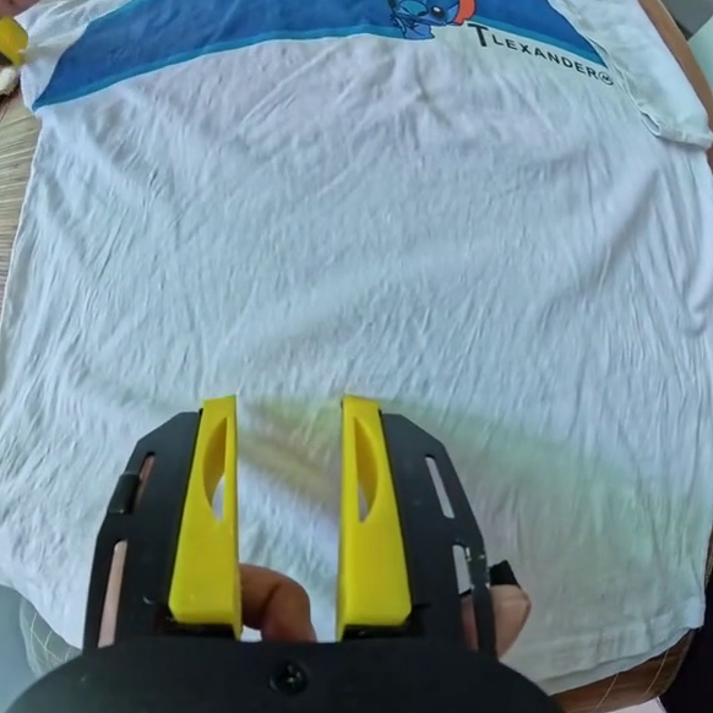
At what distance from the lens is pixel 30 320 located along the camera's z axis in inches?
8.00

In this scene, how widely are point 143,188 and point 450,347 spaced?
0.805 feet

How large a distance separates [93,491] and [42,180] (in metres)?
0.285

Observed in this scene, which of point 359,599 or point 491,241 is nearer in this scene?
point 359,599

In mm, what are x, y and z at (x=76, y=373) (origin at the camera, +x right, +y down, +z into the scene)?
(-207, 5, 203)

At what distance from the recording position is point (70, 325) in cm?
20.6

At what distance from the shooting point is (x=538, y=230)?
22.0 cm

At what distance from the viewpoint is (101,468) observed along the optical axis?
19.7 centimetres

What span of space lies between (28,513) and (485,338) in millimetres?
394

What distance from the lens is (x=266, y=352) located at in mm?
211

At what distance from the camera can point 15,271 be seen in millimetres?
204

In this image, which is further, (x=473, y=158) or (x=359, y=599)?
(x=473, y=158)

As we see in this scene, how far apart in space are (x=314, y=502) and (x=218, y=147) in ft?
0.838

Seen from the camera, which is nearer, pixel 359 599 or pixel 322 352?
pixel 359 599

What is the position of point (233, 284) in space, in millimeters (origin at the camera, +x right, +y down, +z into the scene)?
(-78, -48, 213)

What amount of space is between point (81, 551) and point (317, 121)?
381mm

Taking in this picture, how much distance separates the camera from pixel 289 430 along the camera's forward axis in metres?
0.207

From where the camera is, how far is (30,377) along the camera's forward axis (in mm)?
200

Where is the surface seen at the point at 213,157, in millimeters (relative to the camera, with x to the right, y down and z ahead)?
(-95, -148, 216)

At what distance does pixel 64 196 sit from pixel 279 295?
0.219 meters

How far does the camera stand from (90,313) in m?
0.207
